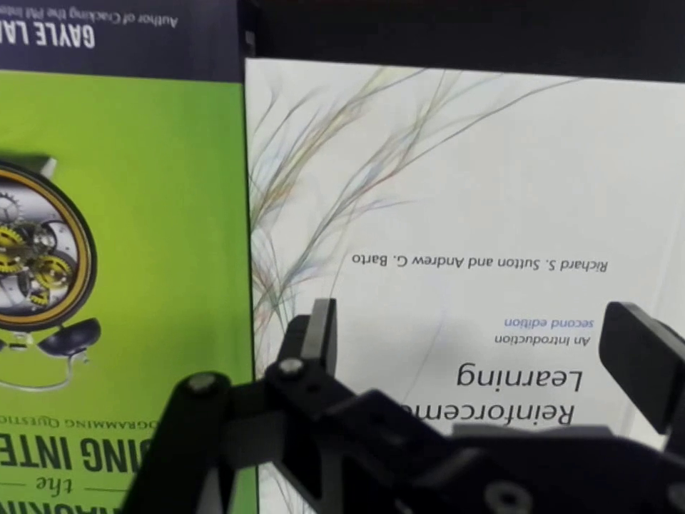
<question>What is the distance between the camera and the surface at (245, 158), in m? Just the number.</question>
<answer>0.184</answer>
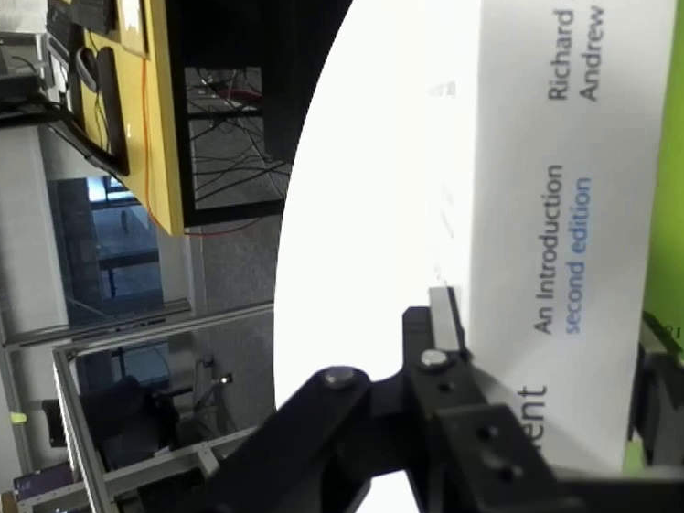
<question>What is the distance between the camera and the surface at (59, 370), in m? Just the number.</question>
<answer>2.313</answer>
